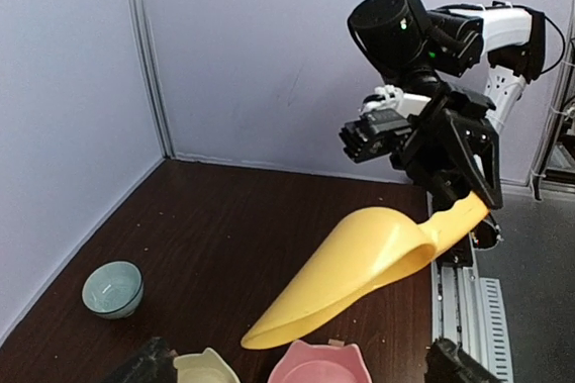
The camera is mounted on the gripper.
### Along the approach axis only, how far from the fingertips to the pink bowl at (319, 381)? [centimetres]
18.6 cm

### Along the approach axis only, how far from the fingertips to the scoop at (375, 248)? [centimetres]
7.2 cm

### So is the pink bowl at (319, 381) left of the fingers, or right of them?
right

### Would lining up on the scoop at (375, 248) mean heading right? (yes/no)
yes

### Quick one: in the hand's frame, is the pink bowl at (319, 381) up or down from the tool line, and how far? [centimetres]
down 30.3 cm

